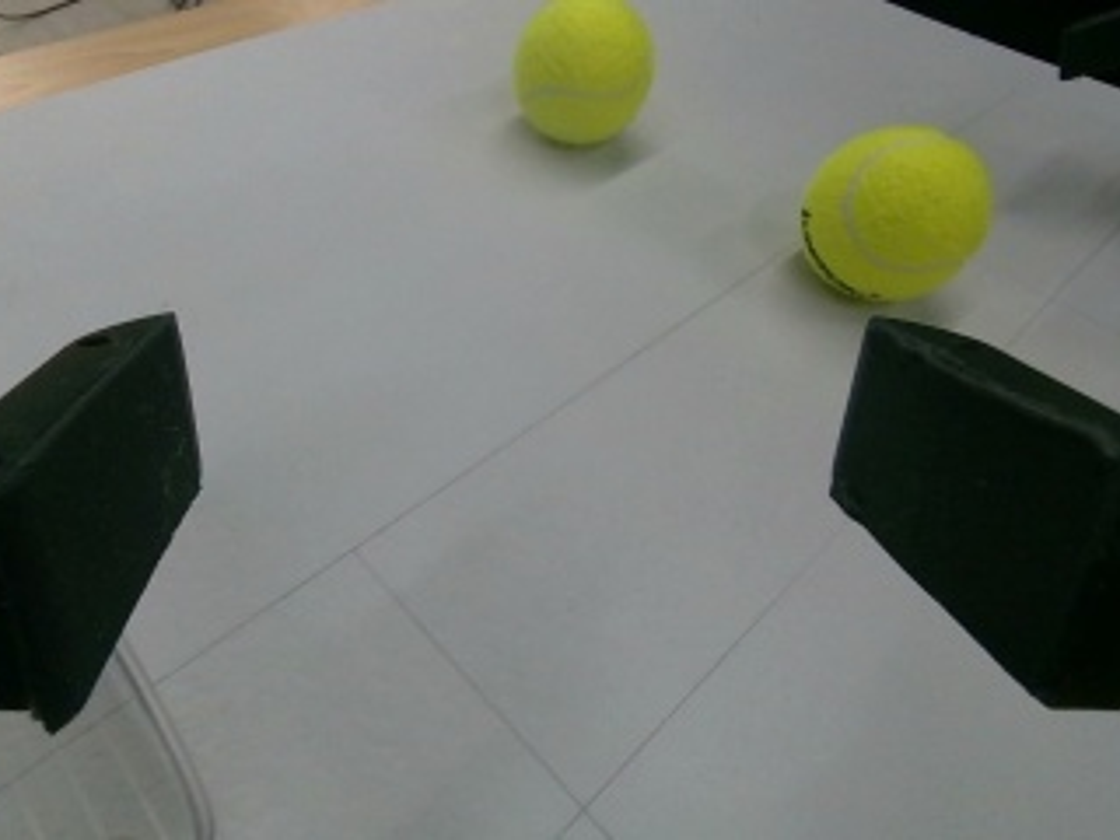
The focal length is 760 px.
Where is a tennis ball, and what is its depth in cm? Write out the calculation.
Location: (894, 218)
Endpoints: (896, 127), (896, 299)
Apparent span = 299 - 127 = 172 px
Real span ≈ 6.3 cm
Distance from the camera = focal length × real span / apparent span = 760 × 6.3 / 172 = 27.8 cm
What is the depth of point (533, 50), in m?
0.340
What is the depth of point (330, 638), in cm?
20.1
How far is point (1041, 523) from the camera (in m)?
0.069
